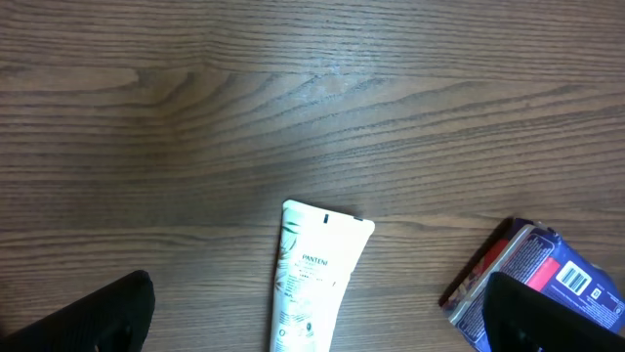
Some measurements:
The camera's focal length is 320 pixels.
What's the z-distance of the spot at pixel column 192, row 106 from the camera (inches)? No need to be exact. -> Around 9 inches
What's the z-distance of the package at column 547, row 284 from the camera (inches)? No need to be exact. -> Around 10 inches
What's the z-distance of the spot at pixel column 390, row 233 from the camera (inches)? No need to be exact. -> Around 11 inches
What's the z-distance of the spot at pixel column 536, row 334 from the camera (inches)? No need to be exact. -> Around 3 inches
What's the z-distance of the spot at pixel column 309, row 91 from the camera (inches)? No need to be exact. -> Around 10 inches
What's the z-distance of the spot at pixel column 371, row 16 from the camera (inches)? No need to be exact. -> Around 10 inches
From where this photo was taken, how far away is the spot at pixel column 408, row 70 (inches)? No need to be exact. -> Around 10 inches
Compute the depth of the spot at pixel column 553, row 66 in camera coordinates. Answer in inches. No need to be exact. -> Around 11 inches
